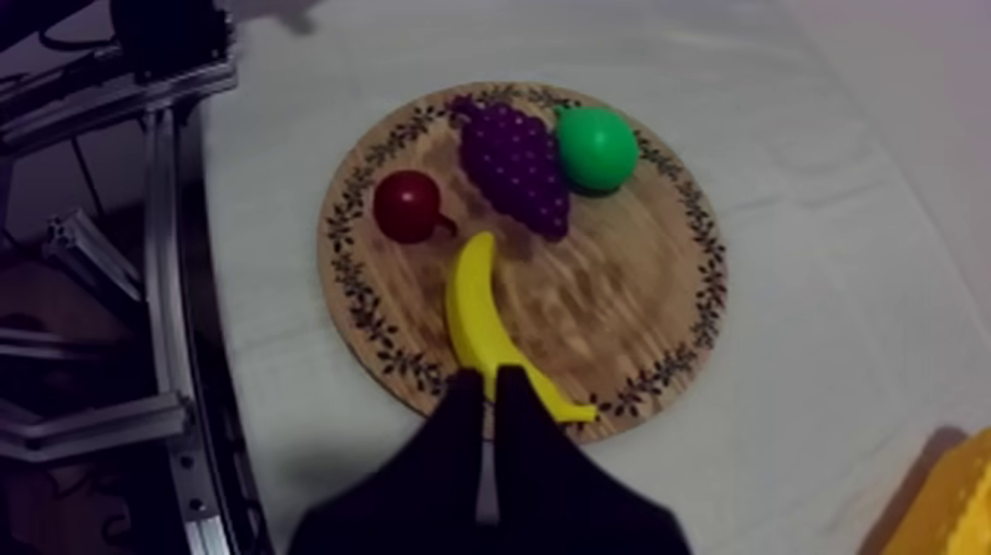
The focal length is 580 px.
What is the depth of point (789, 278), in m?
0.439
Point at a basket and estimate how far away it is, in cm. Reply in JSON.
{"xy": [960, 502], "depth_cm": 27.8}
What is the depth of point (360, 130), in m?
0.439
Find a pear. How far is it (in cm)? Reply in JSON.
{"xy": [597, 149], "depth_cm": 40.6}
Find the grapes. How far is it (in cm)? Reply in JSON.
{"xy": [516, 164], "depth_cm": 39.3}
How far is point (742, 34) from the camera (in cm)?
57.8
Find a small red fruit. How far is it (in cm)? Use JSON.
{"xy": [404, 205], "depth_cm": 37.5}
